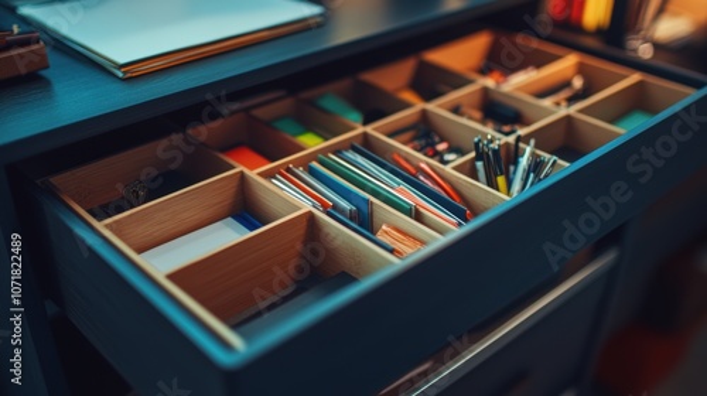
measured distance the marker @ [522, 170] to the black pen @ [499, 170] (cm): 3.2
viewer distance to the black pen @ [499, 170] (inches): 60.8
